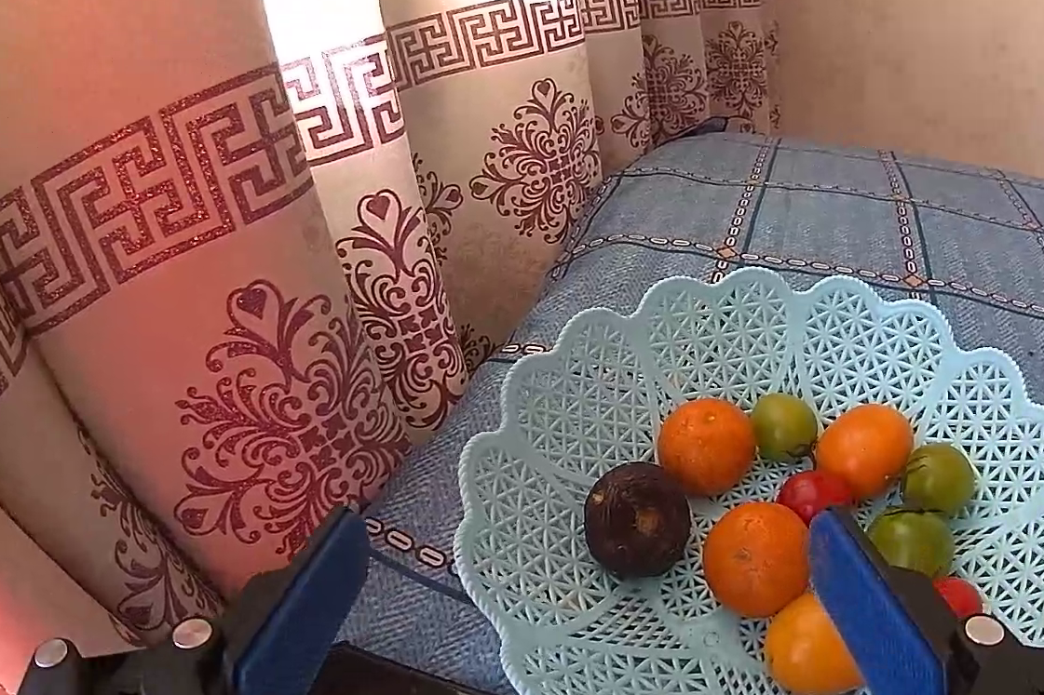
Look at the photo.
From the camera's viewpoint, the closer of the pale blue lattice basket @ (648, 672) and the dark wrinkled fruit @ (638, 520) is the pale blue lattice basket.
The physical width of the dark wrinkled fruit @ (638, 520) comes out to four centimetres.
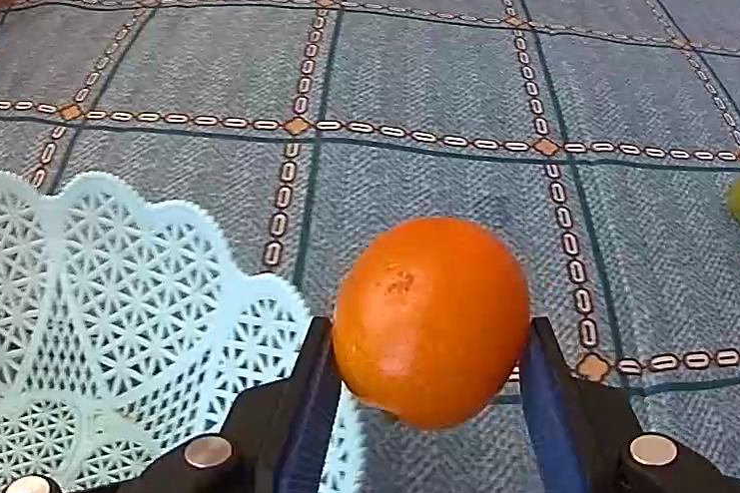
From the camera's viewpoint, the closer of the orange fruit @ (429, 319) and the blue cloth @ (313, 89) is the orange fruit.
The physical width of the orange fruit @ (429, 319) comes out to three centimetres.
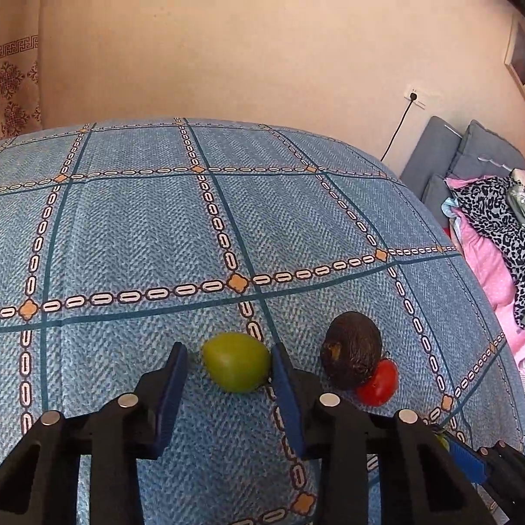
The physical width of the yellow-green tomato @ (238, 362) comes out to three centimetres.
